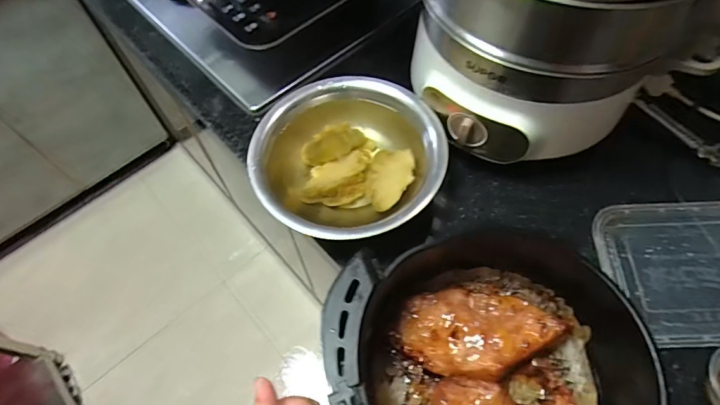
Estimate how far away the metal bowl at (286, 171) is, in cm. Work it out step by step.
Edge pixels: (247, 157), (448, 157)
Real size ≈ 24.7 cm
Size in the image = 448 - 247 = 201 px
Focal length ≈ 430 px
Distance from the camera = focal length · real size / size in the image = 430 · 24.7 / 201 = 52.8 cm
